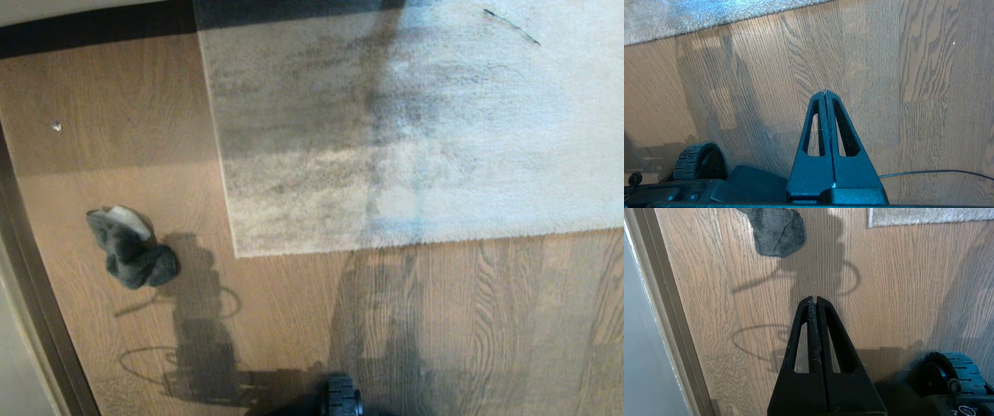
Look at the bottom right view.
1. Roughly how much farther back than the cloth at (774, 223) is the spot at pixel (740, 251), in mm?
90 millimeters.
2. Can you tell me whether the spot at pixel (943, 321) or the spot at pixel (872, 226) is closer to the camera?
The spot at pixel (872, 226).
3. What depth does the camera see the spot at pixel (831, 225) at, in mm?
440 millimeters.
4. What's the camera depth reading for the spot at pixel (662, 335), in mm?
429 millimeters.
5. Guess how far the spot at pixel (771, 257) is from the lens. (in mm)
458 millimeters.
